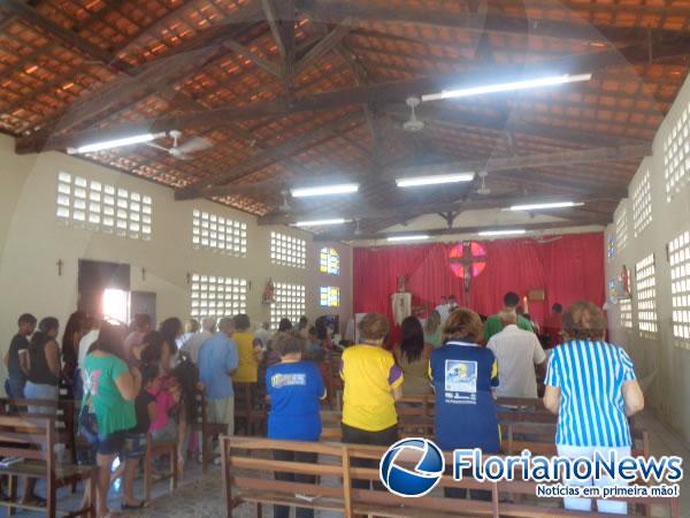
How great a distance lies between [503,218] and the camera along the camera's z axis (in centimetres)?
1631

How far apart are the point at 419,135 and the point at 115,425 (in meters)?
9.88

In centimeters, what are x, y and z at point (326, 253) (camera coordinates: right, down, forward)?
(-60, -16, 1697)

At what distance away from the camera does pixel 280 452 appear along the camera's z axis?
3219mm

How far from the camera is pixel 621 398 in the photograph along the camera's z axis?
2.37 m

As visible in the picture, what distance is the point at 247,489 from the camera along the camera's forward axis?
3.12 meters

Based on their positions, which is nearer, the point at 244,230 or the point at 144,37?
the point at 144,37

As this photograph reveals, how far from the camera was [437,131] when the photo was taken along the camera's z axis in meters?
11.5

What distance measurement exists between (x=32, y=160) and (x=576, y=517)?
7.75 metres

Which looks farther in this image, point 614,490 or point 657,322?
point 657,322

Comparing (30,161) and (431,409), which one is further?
(30,161)

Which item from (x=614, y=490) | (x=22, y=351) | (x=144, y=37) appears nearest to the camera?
(x=614, y=490)

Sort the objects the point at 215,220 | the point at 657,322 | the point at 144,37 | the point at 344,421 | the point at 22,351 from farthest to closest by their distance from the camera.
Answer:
the point at 215,220, the point at 657,322, the point at 144,37, the point at 22,351, the point at 344,421

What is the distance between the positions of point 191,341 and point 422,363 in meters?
3.30

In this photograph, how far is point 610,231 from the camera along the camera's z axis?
46.5 ft

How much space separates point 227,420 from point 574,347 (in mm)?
3961

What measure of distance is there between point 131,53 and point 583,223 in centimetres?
1225

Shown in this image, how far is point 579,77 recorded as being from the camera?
5.20 meters

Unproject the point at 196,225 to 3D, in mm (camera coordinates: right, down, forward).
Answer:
(-3016, -687, 10820)

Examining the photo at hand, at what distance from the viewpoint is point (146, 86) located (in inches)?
270

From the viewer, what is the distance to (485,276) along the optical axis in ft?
55.0

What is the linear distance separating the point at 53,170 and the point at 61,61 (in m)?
1.95

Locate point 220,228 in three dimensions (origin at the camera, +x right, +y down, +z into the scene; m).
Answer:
(-2.72, -0.67, 11.66)
